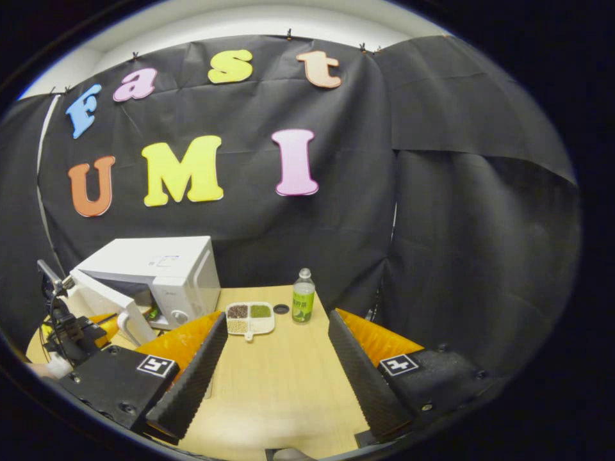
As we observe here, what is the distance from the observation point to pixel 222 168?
0.722 meters

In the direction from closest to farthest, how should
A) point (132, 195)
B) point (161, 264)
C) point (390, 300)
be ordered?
point (161, 264)
point (132, 195)
point (390, 300)

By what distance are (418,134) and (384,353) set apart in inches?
33.14

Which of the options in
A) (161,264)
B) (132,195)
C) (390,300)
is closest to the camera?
(161,264)

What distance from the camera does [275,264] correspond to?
0.872m

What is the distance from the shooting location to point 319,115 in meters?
0.713

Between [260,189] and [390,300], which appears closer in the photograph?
[260,189]

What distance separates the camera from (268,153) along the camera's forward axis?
0.738m

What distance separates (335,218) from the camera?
86.1 cm

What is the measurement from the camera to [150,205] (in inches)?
26.22

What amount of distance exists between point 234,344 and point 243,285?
0.420m

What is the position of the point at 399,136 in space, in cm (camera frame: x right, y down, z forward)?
(41.5, -45.2, 73.2)

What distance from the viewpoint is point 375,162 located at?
0.803m

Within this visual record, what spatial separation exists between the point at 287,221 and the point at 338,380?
66.8cm

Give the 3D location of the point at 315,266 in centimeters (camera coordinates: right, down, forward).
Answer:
(3.9, 18.0, 91.2)

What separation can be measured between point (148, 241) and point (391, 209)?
3.289 feet

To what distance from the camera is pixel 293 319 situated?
58.8 cm

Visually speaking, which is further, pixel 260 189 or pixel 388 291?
pixel 388 291

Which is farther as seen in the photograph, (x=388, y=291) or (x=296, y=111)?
(x=388, y=291)

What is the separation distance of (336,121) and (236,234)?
678 mm

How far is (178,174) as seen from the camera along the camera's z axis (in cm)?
68.0

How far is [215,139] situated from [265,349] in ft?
2.815

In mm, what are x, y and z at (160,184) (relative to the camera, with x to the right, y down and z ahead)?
(-592, -224, 665)
